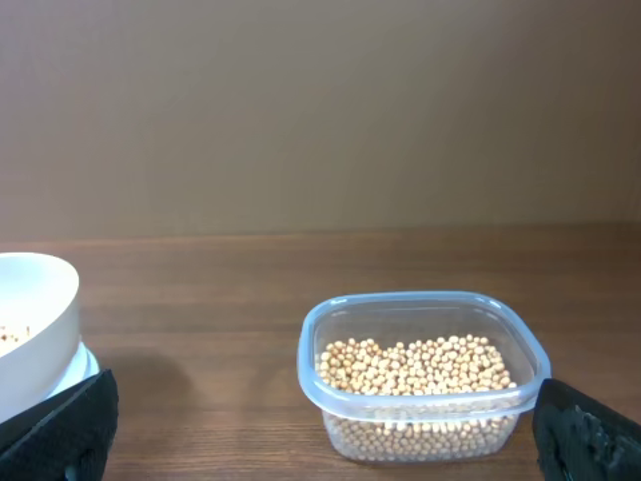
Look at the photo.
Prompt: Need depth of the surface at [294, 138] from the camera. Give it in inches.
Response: 22.8in

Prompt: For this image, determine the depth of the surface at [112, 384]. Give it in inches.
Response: 3.8in

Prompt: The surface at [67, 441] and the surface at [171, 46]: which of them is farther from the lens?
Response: the surface at [171, 46]

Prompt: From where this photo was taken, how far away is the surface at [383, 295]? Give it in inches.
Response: 13.5in

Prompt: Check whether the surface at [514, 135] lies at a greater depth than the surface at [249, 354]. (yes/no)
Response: yes

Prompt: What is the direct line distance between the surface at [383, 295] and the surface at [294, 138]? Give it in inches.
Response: 12.2in

